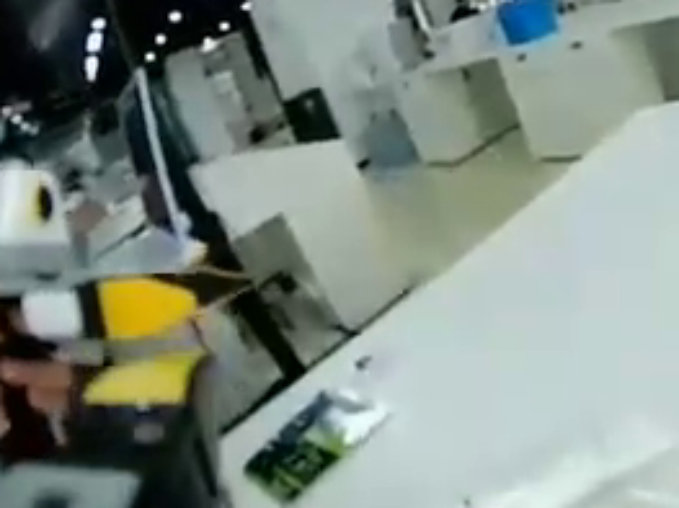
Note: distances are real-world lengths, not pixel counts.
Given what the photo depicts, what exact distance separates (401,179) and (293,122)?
142.4 centimetres

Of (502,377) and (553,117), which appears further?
(553,117)

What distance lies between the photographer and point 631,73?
7.649 feet

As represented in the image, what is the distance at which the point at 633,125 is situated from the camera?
92.1cm

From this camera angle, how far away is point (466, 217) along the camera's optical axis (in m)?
2.831

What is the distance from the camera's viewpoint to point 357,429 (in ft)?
1.823

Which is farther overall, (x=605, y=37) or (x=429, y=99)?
(x=429, y=99)

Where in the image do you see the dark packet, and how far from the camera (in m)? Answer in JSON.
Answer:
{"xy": [316, 442], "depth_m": 0.566}

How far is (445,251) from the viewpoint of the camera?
8.504 feet

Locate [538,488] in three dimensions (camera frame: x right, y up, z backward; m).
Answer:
(0.134, -0.188, -0.372)

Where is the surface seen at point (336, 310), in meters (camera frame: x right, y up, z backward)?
(-0.018, -0.234, -2.257)

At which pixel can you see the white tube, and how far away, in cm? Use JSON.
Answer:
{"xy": [548, 488], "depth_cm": 36.7}

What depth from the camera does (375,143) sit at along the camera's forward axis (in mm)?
4475

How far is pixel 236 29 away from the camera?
18.270 ft

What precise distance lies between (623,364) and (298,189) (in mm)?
1792

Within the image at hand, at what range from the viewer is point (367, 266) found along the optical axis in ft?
7.556

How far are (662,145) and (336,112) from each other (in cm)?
396.8

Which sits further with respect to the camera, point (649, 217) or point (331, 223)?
point (331, 223)

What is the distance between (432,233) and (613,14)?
1.656 m
